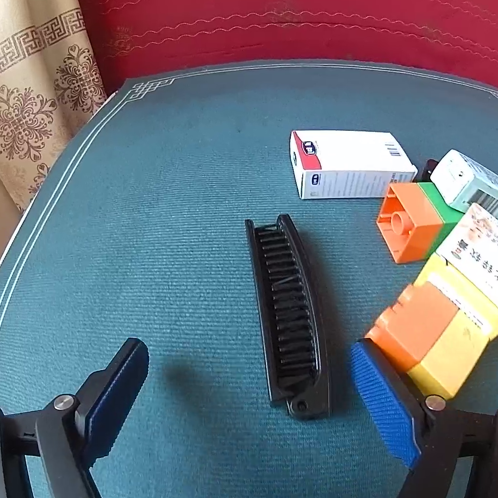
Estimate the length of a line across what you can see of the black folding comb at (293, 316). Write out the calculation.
True size: about 2.4 cm
Edge pixels: (260, 322), (320, 313)
Size in the image = sqrt((320 - 260)^2 + (322 - 313)^2) = 61 px
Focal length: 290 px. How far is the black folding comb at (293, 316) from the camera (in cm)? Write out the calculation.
Depth = focal length * true size / size in the image = 290 * 2.4 / 61 = 11.4 cm
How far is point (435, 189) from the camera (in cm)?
13.2
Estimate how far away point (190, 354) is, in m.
0.124
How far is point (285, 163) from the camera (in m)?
0.202
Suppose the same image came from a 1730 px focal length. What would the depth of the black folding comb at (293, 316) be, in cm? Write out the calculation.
Depth = focal length * true size / size in the image = 1730 * 2.4 / 61 = 68.1 cm
